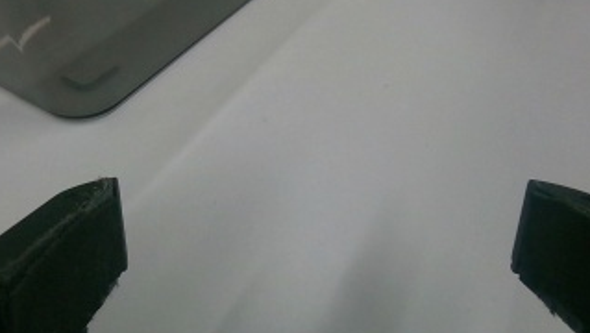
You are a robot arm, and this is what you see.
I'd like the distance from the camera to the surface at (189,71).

I'd estimate 21.2 cm.

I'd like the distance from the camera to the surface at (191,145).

I'd estimate 18.3 cm.

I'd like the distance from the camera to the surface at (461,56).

I'd estimate 24.9 cm.

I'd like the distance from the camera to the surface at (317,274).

I'd estimate 15.3 cm.

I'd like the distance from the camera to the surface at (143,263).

I'd estimate 14.7 cm.

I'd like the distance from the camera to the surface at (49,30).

I'd estimate 21.7 cm.

